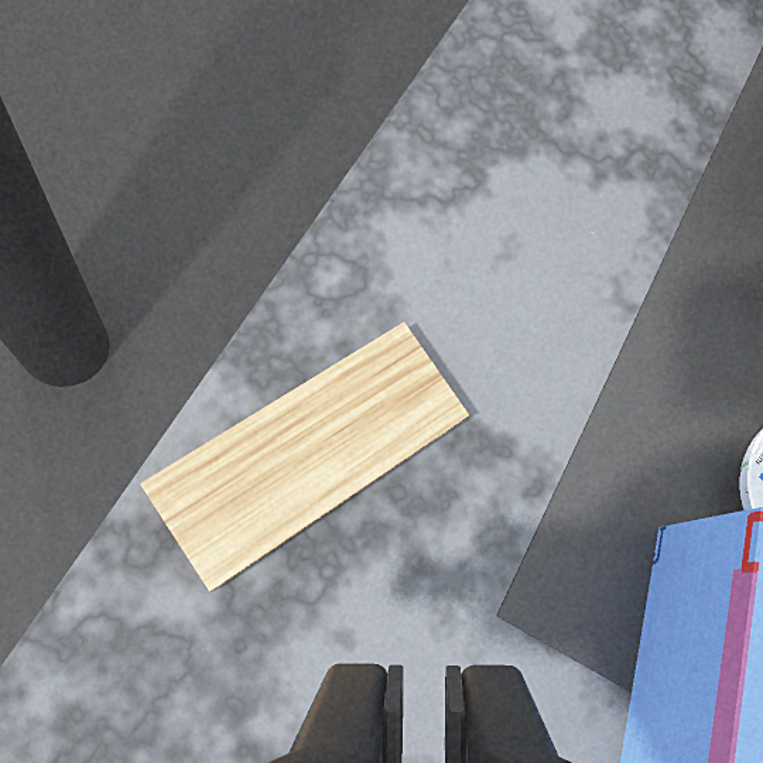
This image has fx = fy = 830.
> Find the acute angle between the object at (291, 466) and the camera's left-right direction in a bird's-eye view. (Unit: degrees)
35 degrees.
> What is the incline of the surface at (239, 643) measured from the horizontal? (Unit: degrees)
0 degrees.
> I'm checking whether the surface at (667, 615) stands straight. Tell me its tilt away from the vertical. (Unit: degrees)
0 degrees.
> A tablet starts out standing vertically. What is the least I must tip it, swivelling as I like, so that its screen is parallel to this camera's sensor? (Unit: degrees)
72 degrees.
